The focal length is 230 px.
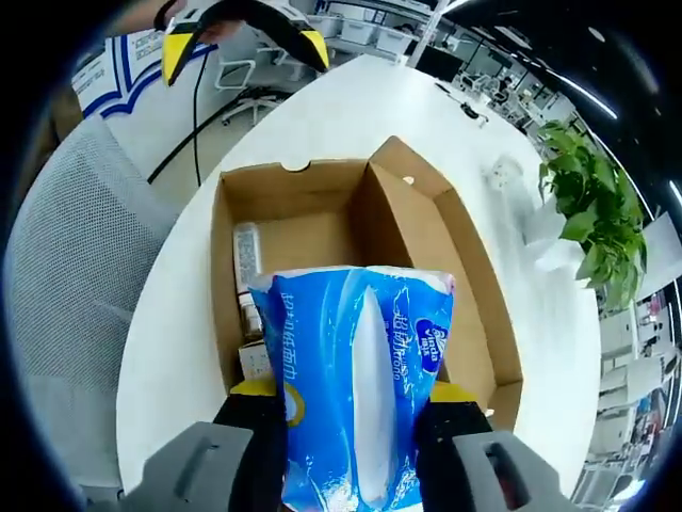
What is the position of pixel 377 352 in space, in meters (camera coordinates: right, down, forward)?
(0.009, 0.026, 0.074)

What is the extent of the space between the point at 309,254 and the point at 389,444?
0.214 m

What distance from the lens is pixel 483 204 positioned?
1.301ft

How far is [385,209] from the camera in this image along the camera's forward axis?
20.6 cm

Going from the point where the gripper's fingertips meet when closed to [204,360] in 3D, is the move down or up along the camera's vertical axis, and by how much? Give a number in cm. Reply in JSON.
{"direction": "down", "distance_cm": 3.2}

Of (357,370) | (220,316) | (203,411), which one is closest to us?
(357,370)

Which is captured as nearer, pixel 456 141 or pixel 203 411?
pixel 203 411

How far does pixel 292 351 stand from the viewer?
0.070m

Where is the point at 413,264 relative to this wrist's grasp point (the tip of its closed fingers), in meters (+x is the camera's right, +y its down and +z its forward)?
(0.039, -0.065, 0.053)

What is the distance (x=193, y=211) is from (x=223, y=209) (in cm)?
10.9

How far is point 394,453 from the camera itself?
0.222ft

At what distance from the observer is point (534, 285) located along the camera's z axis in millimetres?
355

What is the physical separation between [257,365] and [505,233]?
47.8 cm

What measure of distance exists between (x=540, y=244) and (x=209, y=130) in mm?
2194

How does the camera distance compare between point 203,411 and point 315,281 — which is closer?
point 315,281

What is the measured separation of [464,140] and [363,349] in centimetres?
68.5

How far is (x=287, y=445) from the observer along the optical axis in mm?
62

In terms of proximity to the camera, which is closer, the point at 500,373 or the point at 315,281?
the point at 315,281

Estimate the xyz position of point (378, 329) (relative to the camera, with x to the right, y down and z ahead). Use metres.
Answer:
(0.009, 0.019, 0.076)

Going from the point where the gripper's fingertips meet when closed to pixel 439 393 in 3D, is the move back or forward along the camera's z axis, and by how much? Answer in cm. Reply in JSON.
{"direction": "back", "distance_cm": 4.4}

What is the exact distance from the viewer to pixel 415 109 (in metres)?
0.515

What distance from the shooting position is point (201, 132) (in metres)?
1.295

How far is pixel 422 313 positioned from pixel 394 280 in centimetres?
1.6

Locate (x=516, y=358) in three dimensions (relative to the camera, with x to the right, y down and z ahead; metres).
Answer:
(0.213, 0.109, 0.222)

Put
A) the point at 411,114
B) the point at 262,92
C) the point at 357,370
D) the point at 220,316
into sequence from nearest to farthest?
the point at 357,370 < the point at 220,316 < the point at 411,114 < the point at 262,92

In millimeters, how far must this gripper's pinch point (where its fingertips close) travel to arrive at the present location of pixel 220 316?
108

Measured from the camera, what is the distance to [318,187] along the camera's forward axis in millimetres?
227
